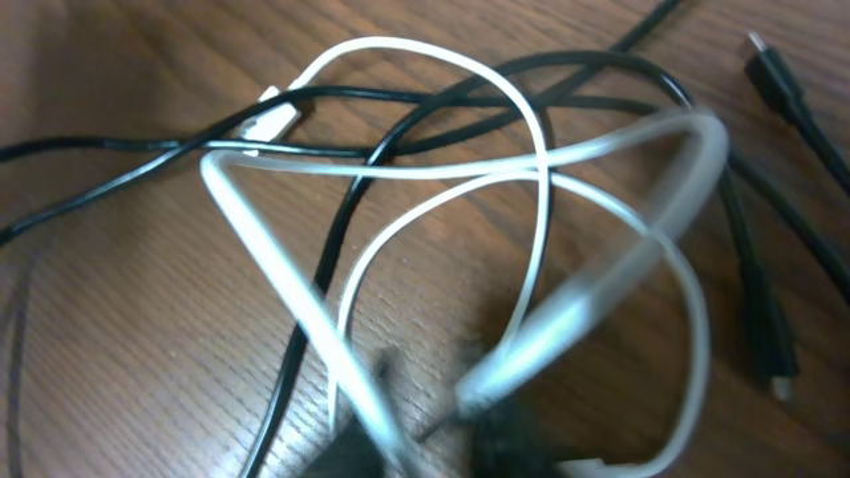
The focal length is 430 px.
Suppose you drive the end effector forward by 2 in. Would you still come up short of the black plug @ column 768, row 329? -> no
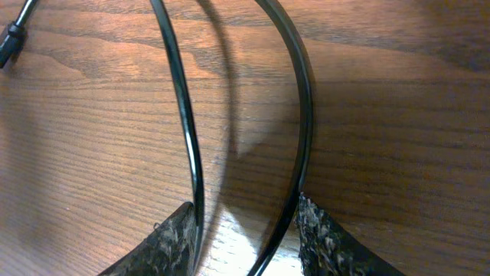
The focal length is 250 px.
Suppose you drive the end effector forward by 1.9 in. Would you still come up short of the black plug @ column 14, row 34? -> yes
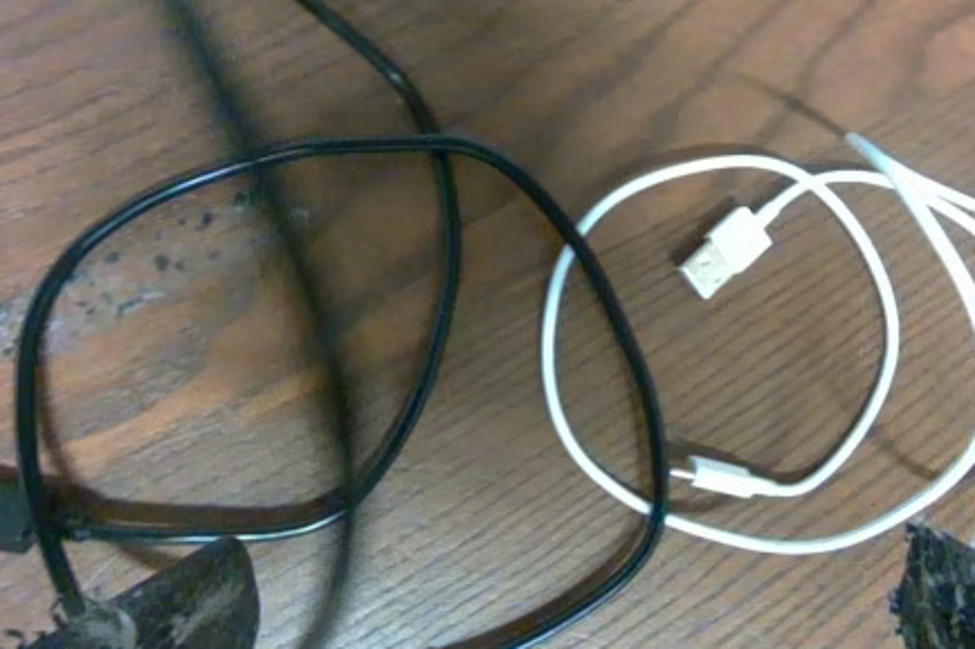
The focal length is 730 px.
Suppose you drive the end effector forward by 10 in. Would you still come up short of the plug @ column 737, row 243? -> no
